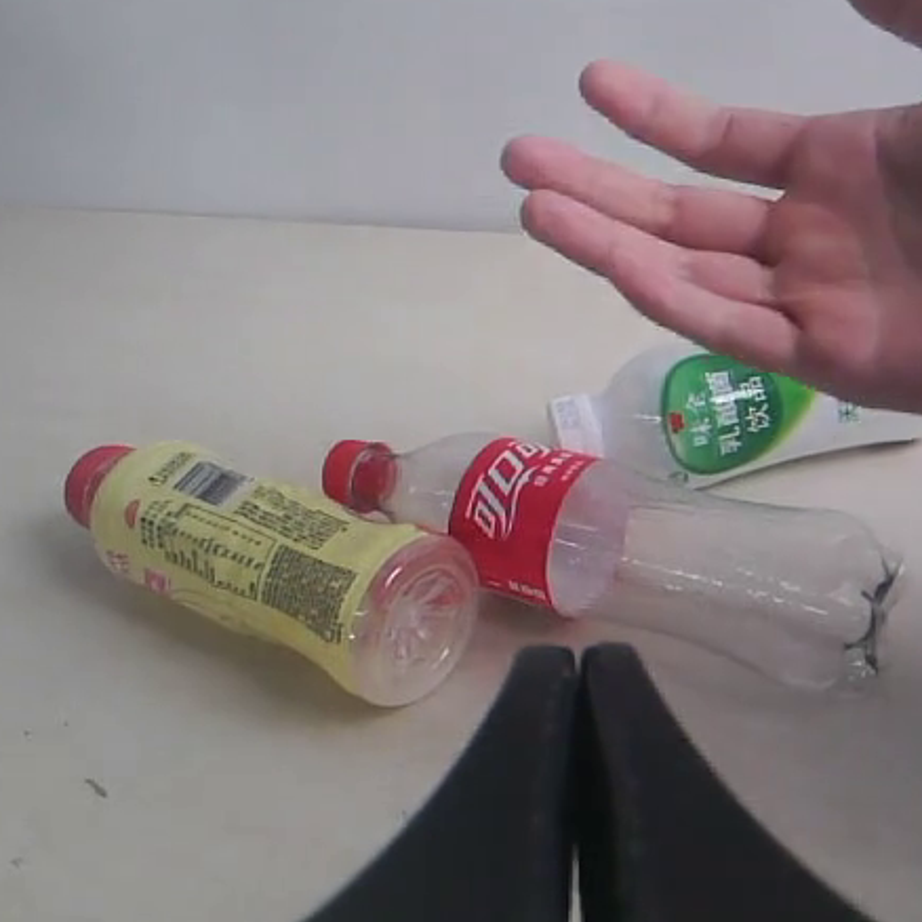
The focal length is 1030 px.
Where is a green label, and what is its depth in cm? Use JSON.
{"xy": [733, 415], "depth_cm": 43.4}
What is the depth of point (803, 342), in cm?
26.5
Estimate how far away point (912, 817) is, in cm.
32.4
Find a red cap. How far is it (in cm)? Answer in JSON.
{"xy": [93, 476], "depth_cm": 45.2}
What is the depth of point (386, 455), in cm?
45.6
